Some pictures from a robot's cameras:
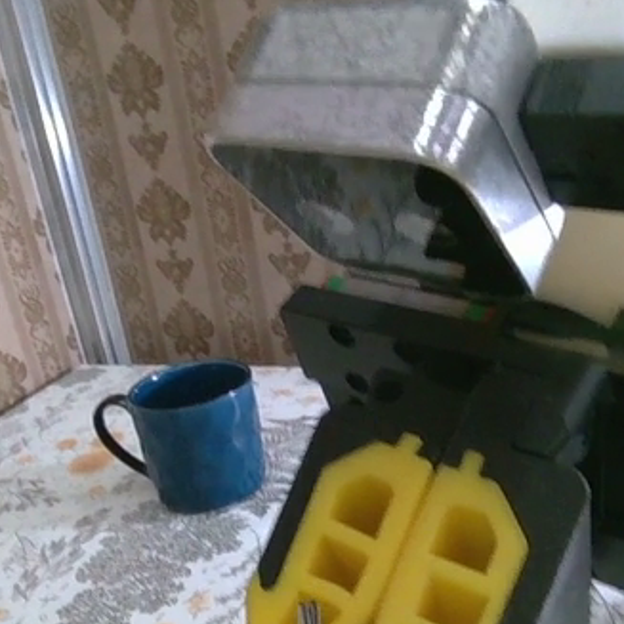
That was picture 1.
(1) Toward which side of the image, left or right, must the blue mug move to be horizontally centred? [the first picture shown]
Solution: right
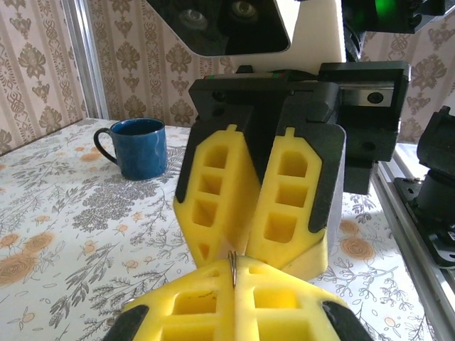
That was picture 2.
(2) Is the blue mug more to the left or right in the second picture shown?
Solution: left
